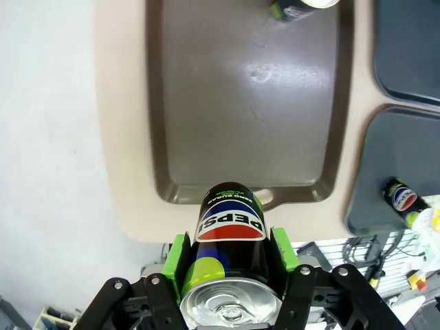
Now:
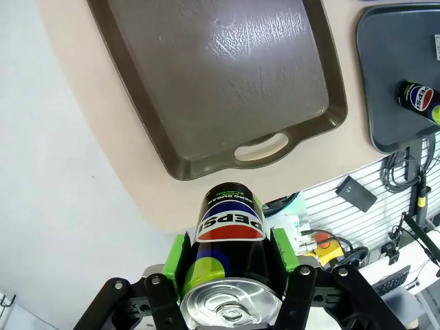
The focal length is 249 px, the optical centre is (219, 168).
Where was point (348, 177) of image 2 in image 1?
[312, 242]
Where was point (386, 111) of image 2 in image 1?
[367, 199]
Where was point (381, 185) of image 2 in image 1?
[341, 258]
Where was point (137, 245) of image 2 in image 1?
[92, 230]
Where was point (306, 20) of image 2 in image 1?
[330, 100]
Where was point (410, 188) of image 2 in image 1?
[366, 267]
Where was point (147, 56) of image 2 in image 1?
[177, 78]
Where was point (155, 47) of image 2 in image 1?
[187, 73]
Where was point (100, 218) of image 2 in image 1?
[67, 193]
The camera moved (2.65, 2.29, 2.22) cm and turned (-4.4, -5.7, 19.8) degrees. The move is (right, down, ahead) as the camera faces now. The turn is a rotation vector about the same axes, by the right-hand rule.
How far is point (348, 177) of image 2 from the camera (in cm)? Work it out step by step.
In image 1: (312, 242)
Lens distortion: too large to triangulate
Estimated depth ≈ 61.1 cm
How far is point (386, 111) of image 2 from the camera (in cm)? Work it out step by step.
In image 1: (367, 199)
Lens distortion: too large to triangulate
Estimated depth ≈ 36.3 cm
